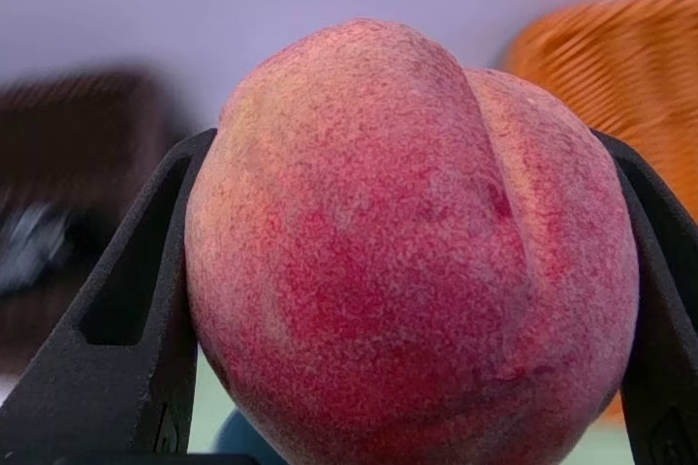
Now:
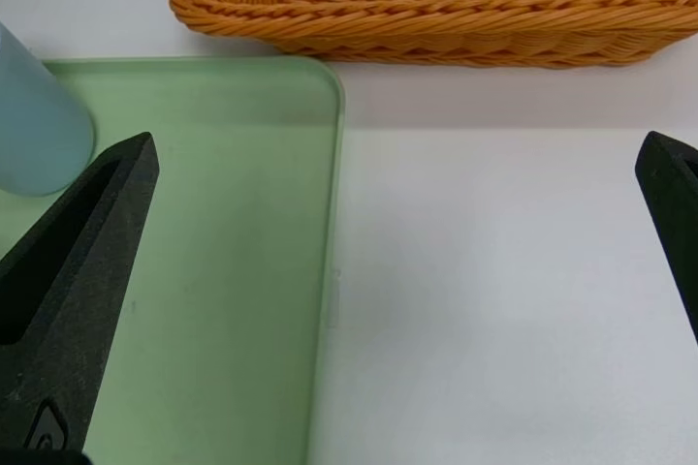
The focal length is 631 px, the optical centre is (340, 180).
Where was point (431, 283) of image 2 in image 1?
out of view
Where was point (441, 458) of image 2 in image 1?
out of view
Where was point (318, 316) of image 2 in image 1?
out of view
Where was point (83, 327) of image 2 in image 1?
on the gripper
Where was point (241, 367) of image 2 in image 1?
out of view
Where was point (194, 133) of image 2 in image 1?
hidden
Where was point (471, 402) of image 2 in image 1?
out of view
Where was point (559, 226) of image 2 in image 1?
out of view
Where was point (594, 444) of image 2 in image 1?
out of view
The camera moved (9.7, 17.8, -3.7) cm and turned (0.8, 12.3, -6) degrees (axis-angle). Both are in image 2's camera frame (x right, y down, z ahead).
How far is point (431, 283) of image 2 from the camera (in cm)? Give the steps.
Match in image 1: out of view, so can't triangulate
Depth by eye ≈ 32.8 cm
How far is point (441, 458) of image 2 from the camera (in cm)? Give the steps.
Match in image 1: out of view, so can't triangulate
Depth by eye ≈ 29.3 cm
